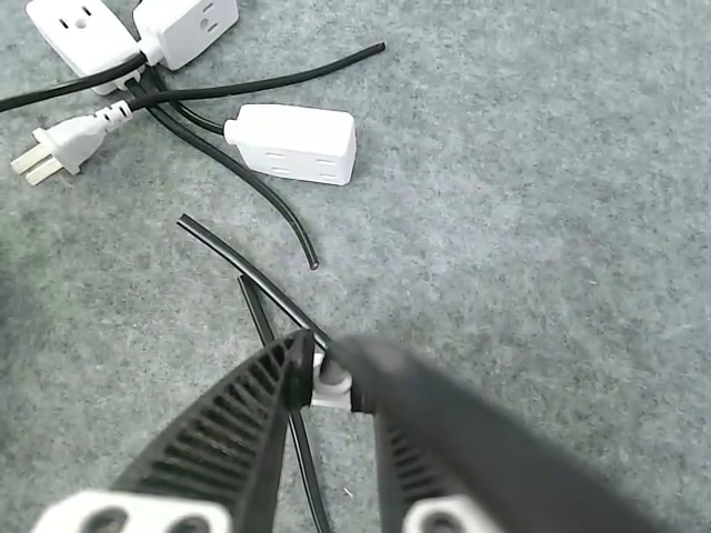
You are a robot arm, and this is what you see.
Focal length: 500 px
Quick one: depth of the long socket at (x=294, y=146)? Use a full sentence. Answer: Relative to the camera, the long socket at (x=294, y=146) sits at a depth of 21.3 centimetres.
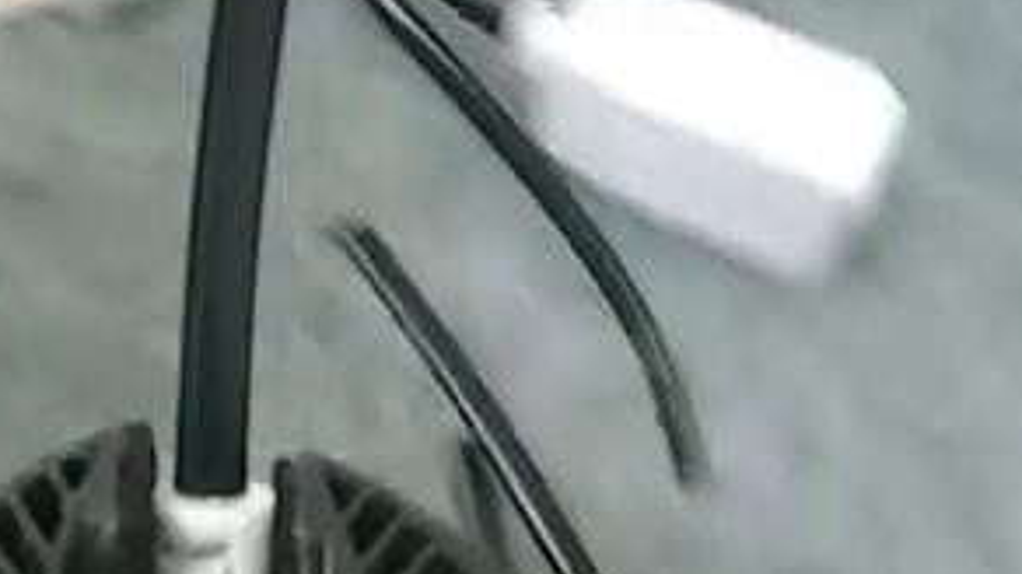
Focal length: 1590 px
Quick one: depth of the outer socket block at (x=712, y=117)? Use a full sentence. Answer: Relative to the camera, the outer socket block at (x=712, y=117) sits at a depth of 24.0 centimetres.
